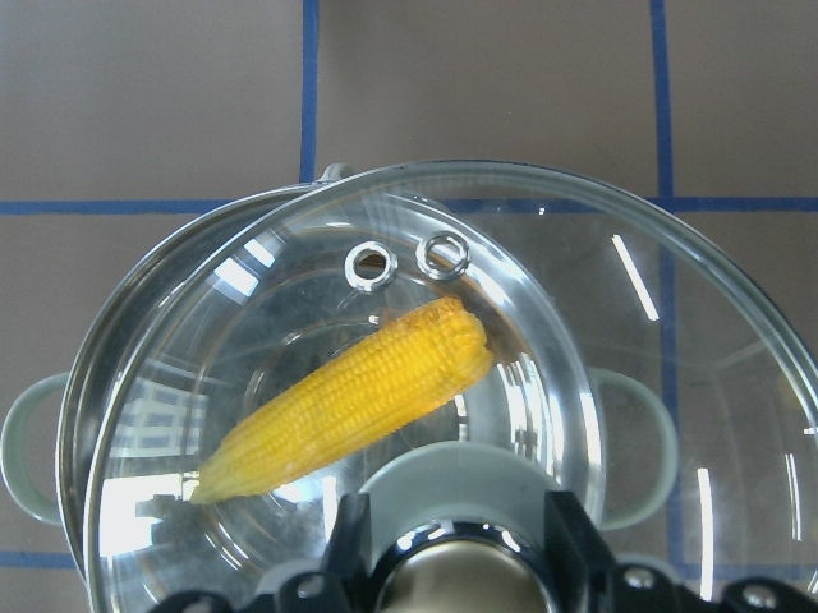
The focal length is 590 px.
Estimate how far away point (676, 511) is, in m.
0.39
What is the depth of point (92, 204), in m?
0.41
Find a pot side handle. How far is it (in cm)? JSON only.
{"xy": [41, 505], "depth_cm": 28.6}
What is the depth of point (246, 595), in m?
0.24
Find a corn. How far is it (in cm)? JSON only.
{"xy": [407, 369], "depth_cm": 28.3}
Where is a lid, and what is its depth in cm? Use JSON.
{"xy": [648, 382], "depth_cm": 38.9}
